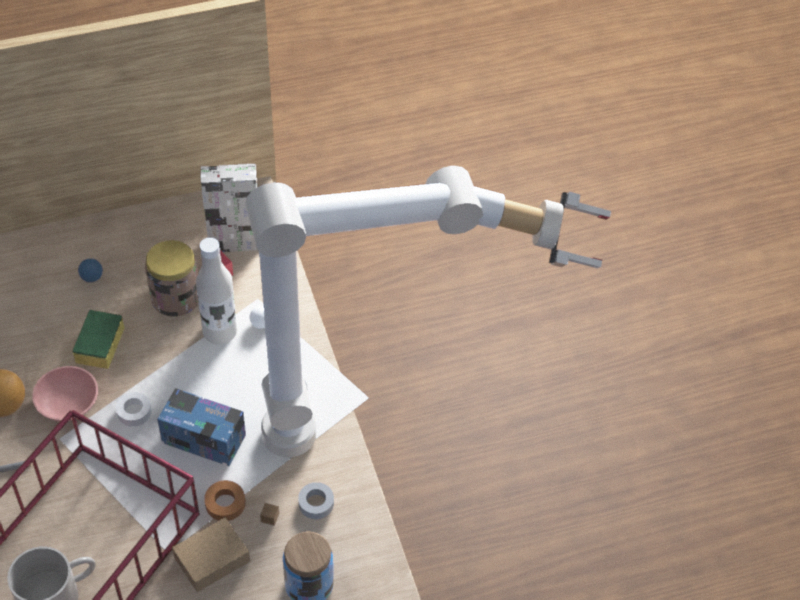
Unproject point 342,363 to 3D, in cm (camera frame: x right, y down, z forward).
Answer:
(-13.6, 15.0, 343.4)

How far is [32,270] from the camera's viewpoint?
2581mm

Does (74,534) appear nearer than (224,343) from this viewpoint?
Yes

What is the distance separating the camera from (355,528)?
2281mm

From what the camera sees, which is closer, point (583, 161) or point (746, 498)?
point (746, 498)

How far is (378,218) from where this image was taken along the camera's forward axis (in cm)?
202.9

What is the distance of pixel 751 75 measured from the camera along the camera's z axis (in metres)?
4.071

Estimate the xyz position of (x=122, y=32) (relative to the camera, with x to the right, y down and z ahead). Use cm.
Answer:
(-45.2, -43.6, 236.0)

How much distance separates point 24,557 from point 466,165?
6.473ft

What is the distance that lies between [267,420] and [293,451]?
0.068 m

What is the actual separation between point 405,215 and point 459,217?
9.6 centimetres

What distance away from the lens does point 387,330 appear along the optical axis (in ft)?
11.471

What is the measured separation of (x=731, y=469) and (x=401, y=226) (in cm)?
102.9

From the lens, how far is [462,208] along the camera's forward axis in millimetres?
2097

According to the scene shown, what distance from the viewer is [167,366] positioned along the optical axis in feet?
8.072

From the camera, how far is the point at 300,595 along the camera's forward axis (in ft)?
7.118

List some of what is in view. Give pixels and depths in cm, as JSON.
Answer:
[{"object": "sponge", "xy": [98, 339], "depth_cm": 244.7}]
